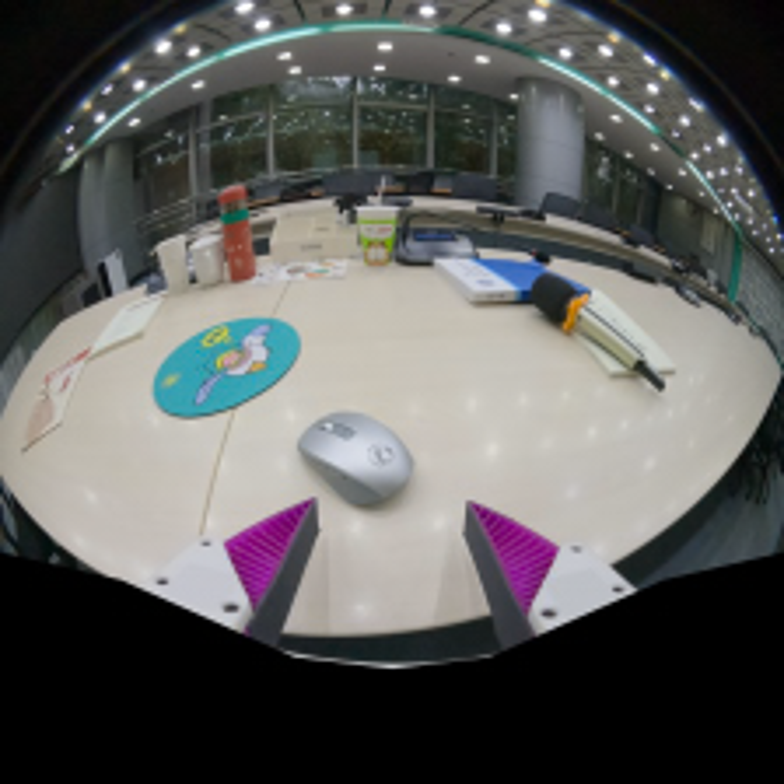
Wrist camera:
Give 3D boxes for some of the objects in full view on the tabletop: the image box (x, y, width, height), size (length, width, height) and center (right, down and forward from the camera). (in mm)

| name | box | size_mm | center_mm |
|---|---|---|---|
| silver computer mouse | [298, 413, 115, 95] | [85, 57, 34] | [-27, 53, 233] |

